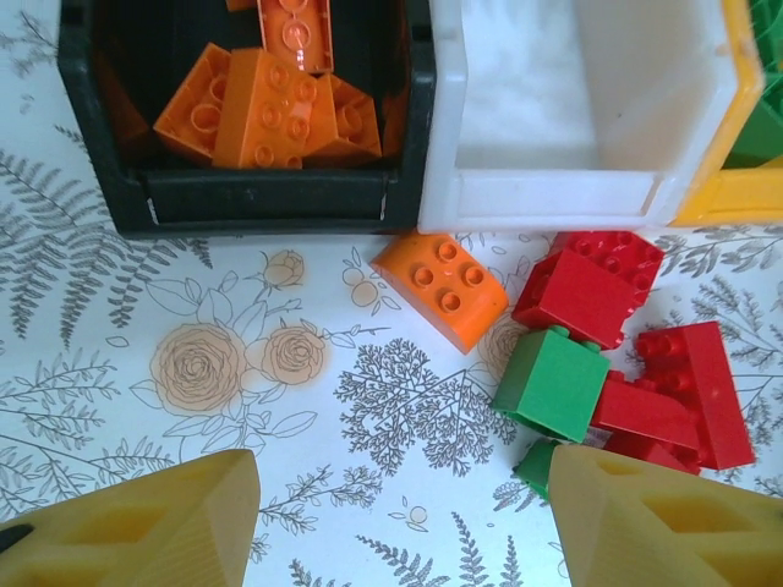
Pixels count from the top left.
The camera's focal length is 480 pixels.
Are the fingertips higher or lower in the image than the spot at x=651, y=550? Higher.
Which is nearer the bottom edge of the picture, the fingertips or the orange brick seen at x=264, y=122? The fingertips.
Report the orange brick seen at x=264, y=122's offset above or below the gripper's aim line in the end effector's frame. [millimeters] Up by 50 mm.
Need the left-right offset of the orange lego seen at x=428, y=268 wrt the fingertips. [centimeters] Right by 1.2 cm.
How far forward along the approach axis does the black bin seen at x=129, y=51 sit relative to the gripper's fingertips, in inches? Approx. 5.1 in.
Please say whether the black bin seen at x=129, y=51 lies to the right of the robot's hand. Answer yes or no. No.
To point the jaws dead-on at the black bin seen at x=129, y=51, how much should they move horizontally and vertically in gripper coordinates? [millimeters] Left by 103 mm / up by 76 mm.
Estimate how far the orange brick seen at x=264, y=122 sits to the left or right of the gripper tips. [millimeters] Left by 55 mm.
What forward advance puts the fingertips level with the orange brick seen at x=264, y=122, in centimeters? Approx. 13.3 cm.
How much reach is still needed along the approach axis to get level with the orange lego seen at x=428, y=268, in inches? Approx. 4.9 in.
